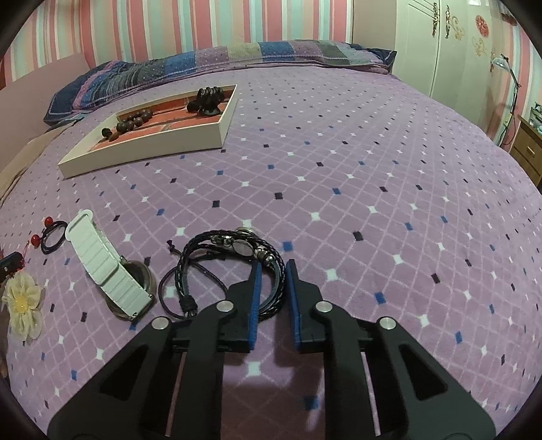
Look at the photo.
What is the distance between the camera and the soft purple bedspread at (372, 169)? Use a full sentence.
The camera sees the soft purple bedspread at (372, 169) at a depth of 21.3 centimeters.
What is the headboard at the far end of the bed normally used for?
It is normally used to frame the head of a bed and to support a person sitting up against it.
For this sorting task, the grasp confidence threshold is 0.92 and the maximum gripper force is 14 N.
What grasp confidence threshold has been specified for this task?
0.92
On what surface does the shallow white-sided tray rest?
On the patterned bedspread
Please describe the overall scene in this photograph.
The photograph shows a bed covered with a purple spread patterned with small dots, with a wooden headboard at the far end. Several bands and other small accessories lie towards the left and centre, and a shallow white-sided tray holding dark items sits farther back. Two dark gripper fingers extend into the view from the bottom edge.
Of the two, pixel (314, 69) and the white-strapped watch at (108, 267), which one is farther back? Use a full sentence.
For pixel (314, 69) versus the white-strapped watch at (108, 267), the deeper object is pixel (314, 69).
